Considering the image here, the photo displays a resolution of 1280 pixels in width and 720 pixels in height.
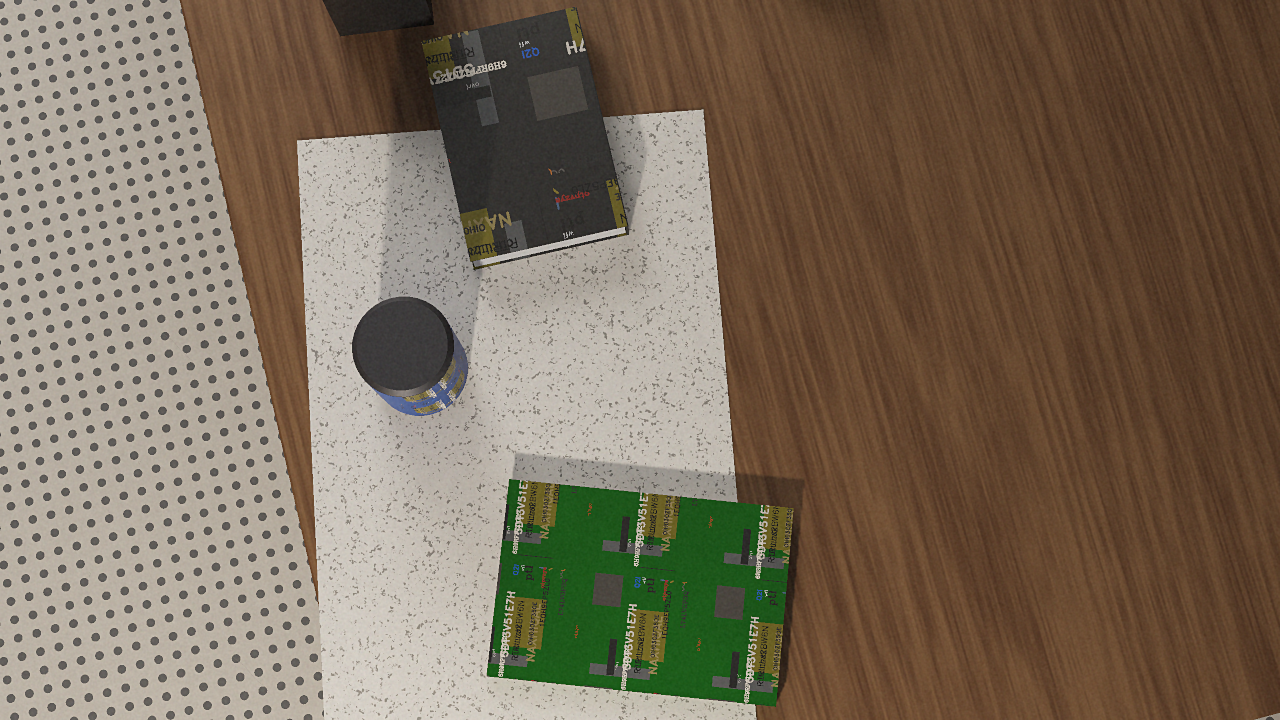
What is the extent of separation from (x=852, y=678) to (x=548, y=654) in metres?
0.232

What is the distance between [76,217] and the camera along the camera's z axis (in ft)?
6.772

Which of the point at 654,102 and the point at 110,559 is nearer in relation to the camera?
the point at 654,102

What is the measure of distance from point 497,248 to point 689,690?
1.209 feet

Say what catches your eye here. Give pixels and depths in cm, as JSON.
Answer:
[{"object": "can", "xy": [410, 356], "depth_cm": 127.2}]

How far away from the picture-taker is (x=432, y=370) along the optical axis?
127.0 cm

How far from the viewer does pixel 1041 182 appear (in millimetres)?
1405

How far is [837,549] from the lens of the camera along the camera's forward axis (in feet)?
4.454

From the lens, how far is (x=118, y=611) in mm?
1988

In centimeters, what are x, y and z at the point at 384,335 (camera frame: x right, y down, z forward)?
(-18.5, -1.8, 127.4)

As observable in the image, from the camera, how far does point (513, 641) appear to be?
4.379 feet

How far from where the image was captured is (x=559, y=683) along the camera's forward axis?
1.330 m

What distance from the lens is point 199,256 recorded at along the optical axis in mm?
2056

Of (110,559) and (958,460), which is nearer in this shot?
(958,460)

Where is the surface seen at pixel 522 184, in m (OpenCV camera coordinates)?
(-0.092, -0.137, 1.376)

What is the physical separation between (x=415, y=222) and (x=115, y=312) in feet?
2.545

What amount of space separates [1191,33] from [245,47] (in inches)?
30.13
